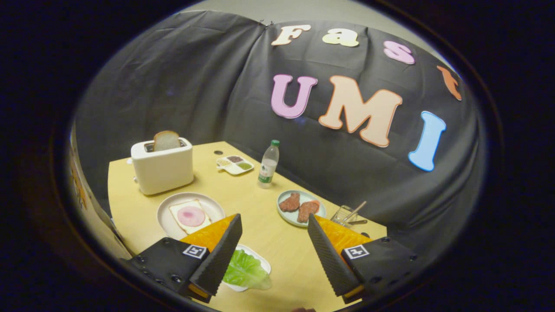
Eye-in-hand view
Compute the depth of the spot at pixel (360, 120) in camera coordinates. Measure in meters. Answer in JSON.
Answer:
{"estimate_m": 0.513}
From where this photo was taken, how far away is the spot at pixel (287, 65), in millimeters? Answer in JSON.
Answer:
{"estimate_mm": 620}
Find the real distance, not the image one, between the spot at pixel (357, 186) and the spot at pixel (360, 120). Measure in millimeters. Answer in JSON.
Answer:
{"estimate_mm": 352}
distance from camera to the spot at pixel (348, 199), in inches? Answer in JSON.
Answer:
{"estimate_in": 25.3}
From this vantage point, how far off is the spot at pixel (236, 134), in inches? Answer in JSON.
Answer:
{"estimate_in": 38.1}
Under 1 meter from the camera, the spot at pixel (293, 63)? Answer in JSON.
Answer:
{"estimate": true}
